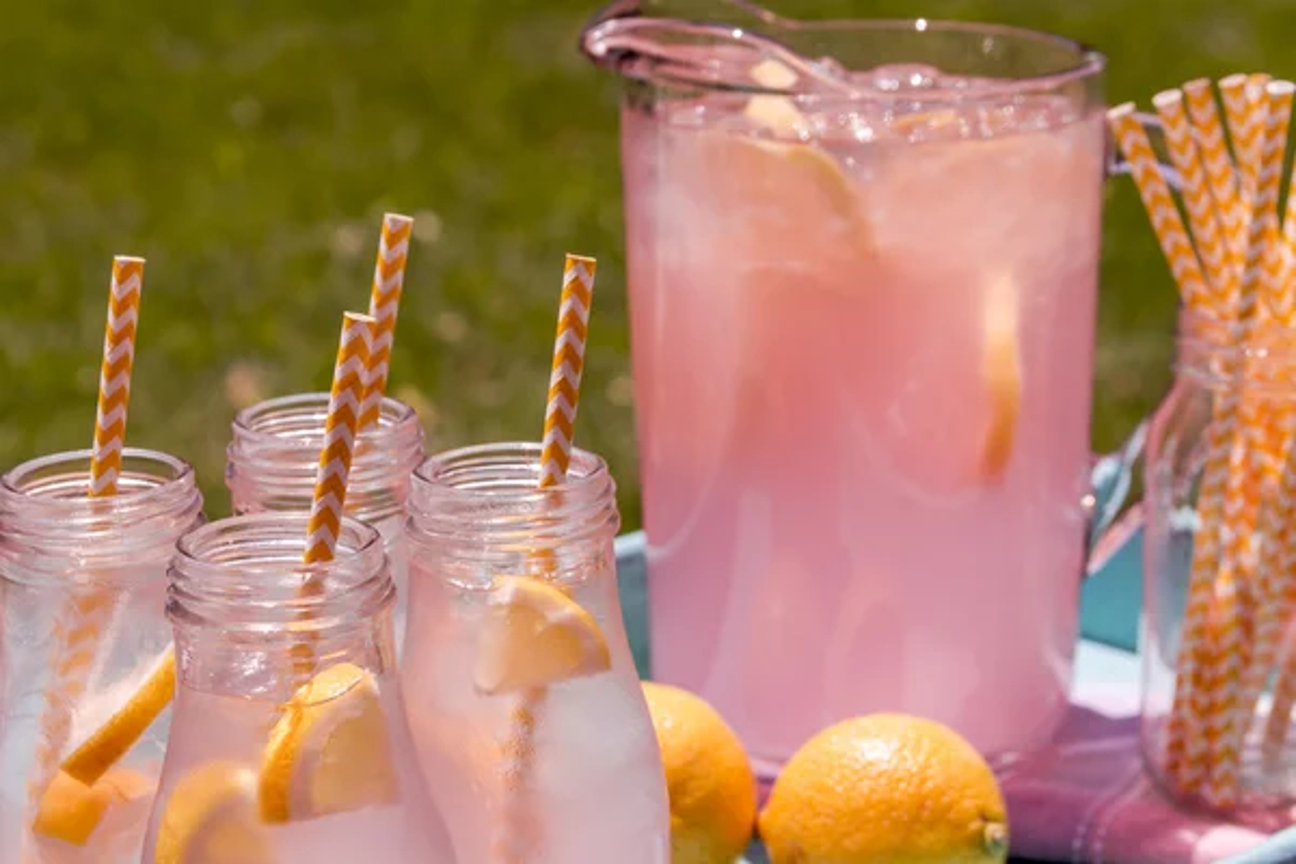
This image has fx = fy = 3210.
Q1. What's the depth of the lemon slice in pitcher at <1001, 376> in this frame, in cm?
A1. 86.6 centimeters

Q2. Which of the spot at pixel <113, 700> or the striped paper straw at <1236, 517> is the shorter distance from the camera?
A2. The spot at pixel <113, 700>

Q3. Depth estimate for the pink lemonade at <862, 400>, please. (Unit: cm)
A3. 86.1 centimeters

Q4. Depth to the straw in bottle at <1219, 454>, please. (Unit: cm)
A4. 86.2 centimeters

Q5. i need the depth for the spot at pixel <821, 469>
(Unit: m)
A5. 0.868 meters

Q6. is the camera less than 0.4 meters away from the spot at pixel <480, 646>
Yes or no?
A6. No

